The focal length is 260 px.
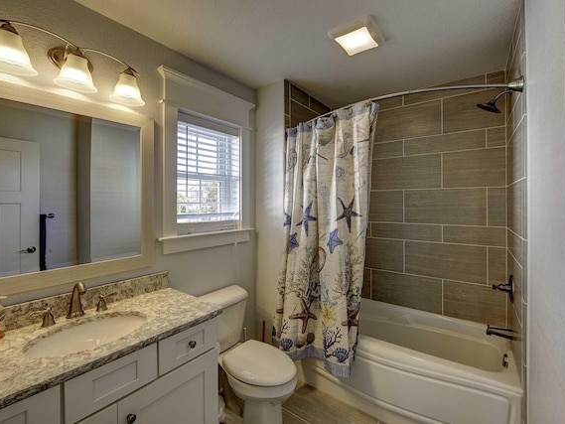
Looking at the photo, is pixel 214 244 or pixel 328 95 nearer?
pixel 214 244

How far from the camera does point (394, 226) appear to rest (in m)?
2.33

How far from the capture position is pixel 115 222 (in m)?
1.43

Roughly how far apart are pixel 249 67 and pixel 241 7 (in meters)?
0.56

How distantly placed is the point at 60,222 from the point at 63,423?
824 mm

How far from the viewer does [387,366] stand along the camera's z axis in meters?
1.57

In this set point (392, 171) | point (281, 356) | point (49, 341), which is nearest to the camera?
point (49, 341)

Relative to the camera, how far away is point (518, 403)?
121 centimetres

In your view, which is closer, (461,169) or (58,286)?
(58,286)

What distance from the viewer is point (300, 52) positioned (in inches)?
66.0

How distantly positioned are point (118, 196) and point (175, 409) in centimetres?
108

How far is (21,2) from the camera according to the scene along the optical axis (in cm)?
116

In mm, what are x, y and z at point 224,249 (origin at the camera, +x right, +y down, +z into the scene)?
(-436, 289, 1996)

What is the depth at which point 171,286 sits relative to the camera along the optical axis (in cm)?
168

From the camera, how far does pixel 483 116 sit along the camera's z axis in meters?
1.90

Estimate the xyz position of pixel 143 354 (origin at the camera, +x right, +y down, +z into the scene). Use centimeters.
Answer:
(-54, 56, 104)

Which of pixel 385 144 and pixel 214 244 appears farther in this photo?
pixel 385 144

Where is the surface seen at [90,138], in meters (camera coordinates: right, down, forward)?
(-0.98, -0.38, 1.36)

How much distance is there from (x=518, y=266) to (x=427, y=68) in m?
1.44

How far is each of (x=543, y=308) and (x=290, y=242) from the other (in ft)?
4.48

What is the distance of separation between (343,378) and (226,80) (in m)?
2.32

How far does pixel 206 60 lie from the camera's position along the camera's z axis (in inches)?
70.4

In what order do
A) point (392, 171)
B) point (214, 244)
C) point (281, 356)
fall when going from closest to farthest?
point (281, 356) → point (214, 244) → point (392, 171)
